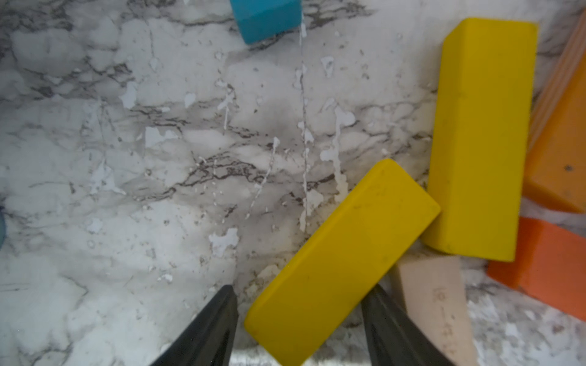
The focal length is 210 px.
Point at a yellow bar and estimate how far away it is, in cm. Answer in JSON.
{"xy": [479, 146], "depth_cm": 8.5}
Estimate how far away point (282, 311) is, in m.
0.09
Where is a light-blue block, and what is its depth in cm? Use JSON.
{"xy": [265, 18], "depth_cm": 9.0}
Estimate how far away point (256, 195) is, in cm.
10.2
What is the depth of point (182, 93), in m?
0.10
